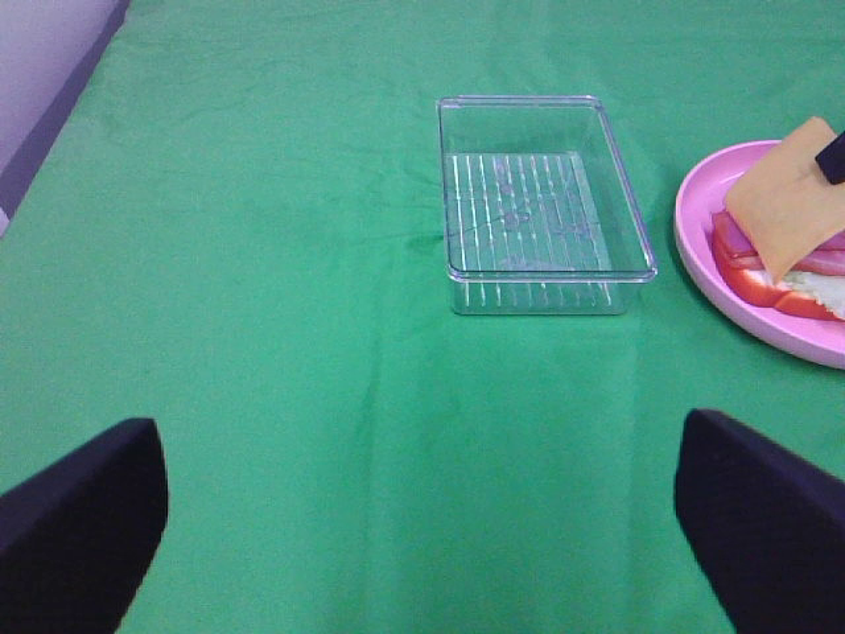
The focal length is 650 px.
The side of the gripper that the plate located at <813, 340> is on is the right.
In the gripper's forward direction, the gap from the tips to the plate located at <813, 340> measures 261 millimetres.
